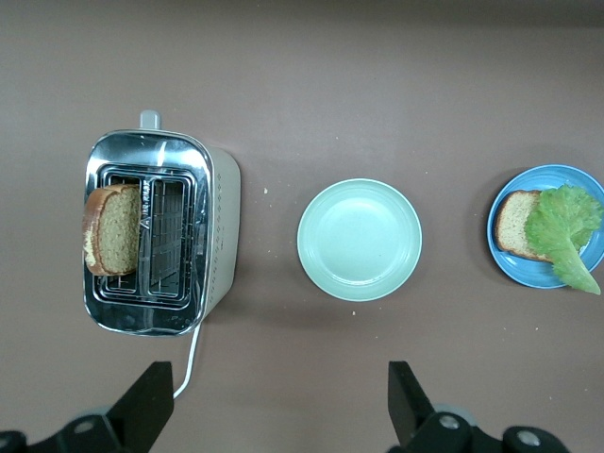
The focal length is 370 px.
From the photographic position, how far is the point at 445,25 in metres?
0.568

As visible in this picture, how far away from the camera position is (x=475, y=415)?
63.9cm

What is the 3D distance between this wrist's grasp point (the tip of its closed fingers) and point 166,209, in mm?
343

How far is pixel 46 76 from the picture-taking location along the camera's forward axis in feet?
1.937

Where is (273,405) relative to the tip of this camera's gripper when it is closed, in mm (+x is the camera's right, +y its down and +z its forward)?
(-47, 248, 482)

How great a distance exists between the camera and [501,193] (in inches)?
22.72

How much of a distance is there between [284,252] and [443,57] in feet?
1.321

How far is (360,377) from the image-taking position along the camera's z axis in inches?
25.05

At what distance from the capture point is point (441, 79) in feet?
1.895

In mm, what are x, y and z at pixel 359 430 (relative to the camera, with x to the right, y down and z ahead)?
(96, 357, 648)

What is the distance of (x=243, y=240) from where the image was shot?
61.4 cm

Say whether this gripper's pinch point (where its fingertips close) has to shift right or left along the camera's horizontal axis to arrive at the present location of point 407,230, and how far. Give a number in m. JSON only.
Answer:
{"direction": "right", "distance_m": 0.175}

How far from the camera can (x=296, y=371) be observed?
2.093ft

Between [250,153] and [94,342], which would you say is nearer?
[250,153]

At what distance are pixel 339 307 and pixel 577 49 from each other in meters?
0.556

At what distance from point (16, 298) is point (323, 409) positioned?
1.882 feet

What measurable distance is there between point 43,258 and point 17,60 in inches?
12.80

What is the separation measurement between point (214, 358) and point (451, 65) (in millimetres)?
626

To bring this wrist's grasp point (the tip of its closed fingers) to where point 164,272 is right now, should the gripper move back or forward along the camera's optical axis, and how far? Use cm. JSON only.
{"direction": "forward", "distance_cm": 29.5}

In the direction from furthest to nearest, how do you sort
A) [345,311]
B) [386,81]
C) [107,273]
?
[345,311] > [386,81] > [107,273]

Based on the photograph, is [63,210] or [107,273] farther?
[63,210]

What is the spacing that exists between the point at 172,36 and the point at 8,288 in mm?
517

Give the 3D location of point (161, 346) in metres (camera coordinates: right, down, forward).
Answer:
(-0.252, 0.204, 0.640)

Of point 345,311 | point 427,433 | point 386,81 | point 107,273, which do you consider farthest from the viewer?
point 345,311

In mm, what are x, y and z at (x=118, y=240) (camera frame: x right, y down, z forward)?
(-216, 11, 420)

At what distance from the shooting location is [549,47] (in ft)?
1.865

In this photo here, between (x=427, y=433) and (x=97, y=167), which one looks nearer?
(x=427, y=433)
